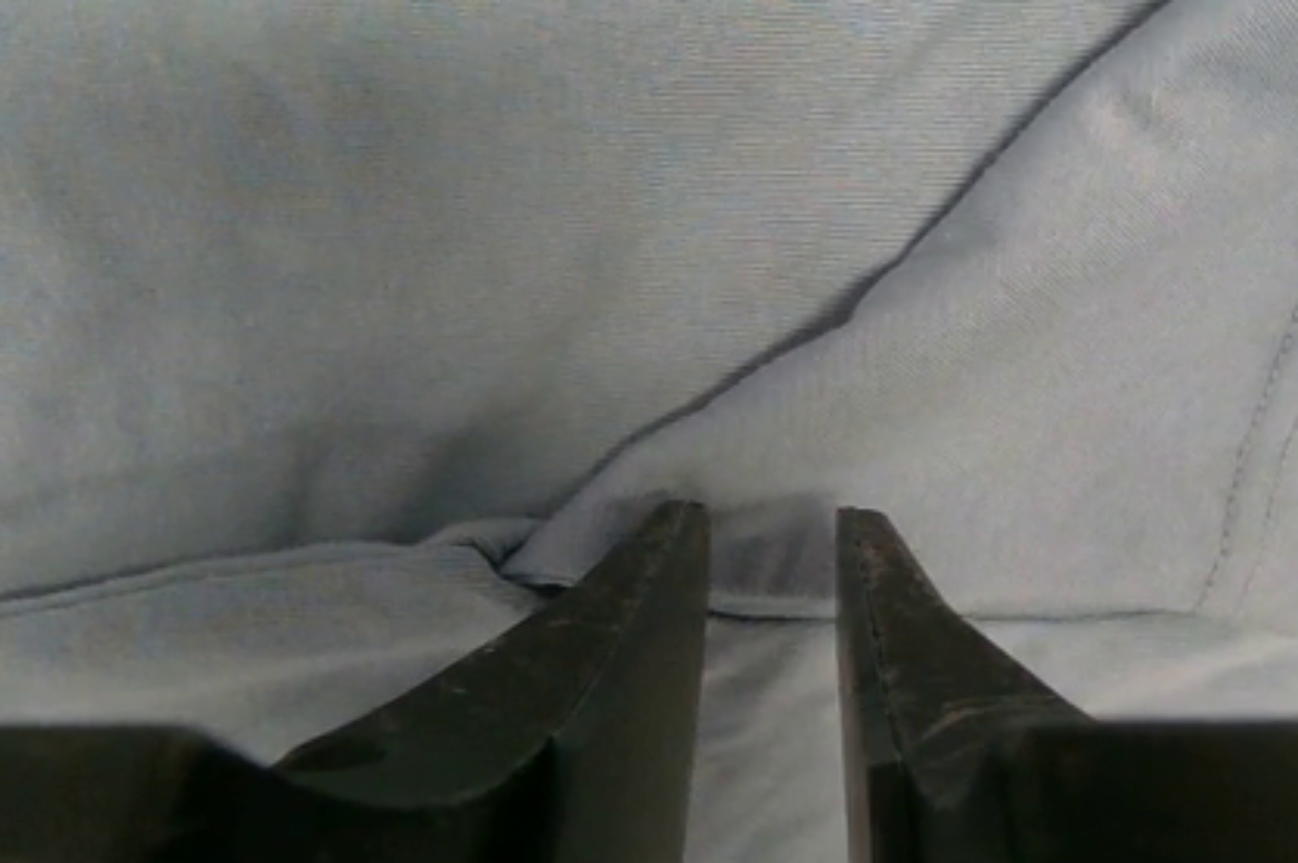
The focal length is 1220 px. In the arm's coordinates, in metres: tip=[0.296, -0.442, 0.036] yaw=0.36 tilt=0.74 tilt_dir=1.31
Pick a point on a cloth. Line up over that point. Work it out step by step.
Cloth: at (1184, 125)
Spot straight below the gripper: (740, 513)
Offset right in the image ≈ 0.063 m
Offset up in the image ≈ 0.047 m
Image right, in the arm's axes = (cos(yaw), sin(yaw)) = (cos(0.36), sin(0.36)) = (0.936, 0.352)
Image up, in the arm's axes = (-sin(yaw), cos(yaw)) = (-0.352, 0.936)
Move = offset right × image right + offset up × image up = 0.063 × (0.936, 0.352) + 0.047 × (-0.352, 0.936) = (0.042, 0.066) m
New position = tip + move = (0.296, -0.442) + (0.042, 0.066) = (0.338, -0.376) m
Distance to move = √(0.042² + 0.066²) = 0.078 m
Lined up before moving (within 0.02 m)? 0.078 ≥ 0.02, so no
